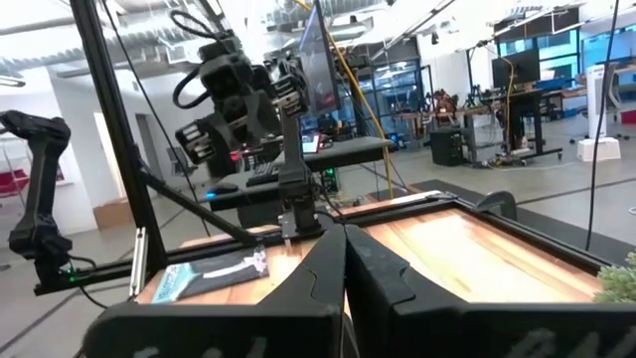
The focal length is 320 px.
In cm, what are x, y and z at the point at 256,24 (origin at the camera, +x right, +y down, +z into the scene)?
(-83.2, -222.5, 455.1)

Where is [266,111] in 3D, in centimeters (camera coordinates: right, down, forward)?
(-6.6, -9.3, 43.4)

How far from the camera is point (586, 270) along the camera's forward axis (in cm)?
43.7

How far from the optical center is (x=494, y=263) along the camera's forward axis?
50.7 centimetres

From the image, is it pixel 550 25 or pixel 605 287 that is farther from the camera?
pixel 550 25

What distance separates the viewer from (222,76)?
43.6 centimetres

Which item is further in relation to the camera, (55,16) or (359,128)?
(55,16)

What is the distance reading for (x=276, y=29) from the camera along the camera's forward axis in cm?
470.5

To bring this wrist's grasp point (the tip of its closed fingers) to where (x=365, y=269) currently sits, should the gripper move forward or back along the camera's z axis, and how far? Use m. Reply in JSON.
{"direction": "back", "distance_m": 0.030}

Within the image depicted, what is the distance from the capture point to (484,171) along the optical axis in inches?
166.15

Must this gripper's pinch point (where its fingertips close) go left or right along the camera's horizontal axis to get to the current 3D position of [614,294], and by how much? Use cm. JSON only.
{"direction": "right", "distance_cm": 23.1}

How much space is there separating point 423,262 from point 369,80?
17.075 feet

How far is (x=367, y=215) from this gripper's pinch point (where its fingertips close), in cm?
73.5

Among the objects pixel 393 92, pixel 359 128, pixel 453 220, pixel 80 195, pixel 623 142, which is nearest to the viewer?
pixel 453 220

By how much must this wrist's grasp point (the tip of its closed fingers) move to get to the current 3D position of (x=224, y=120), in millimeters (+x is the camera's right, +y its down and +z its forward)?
(-133, -99, 322)

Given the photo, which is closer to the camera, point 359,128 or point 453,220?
point 453,220

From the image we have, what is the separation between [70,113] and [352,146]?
4.922 meters

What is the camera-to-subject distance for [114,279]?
740mm

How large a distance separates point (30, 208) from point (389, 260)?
882mm

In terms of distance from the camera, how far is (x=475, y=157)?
4.415 meters

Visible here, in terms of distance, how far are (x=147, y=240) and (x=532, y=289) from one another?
28.71 inches

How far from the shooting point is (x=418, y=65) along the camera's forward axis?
5252mm

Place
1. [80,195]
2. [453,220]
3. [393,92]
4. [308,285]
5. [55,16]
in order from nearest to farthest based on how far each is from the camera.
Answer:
1. [308,285]
2. [453,220]
3. [55,16]
4. [80,195]
5. [393,92]

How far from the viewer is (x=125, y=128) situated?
689 mm

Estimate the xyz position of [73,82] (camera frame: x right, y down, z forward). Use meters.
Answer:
(-3.542, -1.448, 4.660)

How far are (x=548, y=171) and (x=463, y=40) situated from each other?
8.312 ft

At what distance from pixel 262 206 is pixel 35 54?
14.087ft
